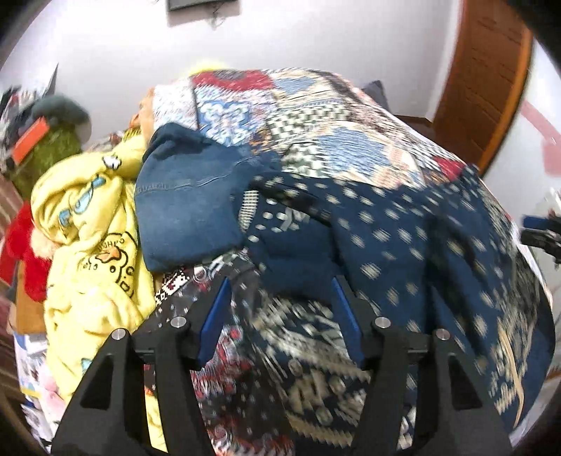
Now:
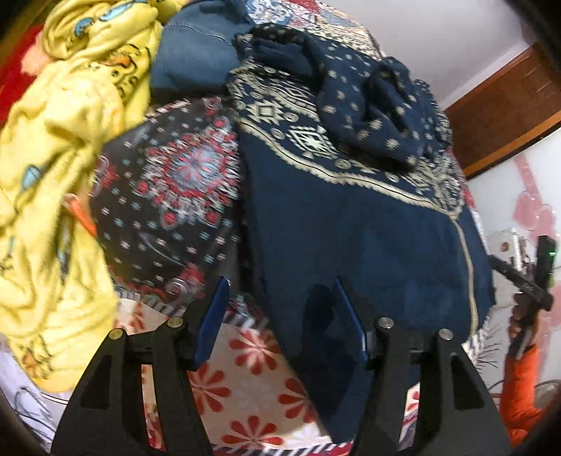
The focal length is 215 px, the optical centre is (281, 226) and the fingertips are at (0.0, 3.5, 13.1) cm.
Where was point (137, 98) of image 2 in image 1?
[141, 281]
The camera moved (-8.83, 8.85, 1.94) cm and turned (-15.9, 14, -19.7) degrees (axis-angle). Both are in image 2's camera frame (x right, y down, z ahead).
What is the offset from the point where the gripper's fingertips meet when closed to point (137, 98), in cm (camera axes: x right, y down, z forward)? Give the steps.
Same point in image 1: (141, 281)
Lens distortion: too large to triangulate
Depth ≈ 18.0 cm
Right of the camera ≈ -17.2 cm
Down from the camera ≈ -15.4 cm
From the fingertips = (right, down, depth) − fingertips = (-17.2, -15.4, 18.0) − (0.0, 3.5, 13.1) = (-17.2, -18.9, 4.9) cm
Between the fingers? no
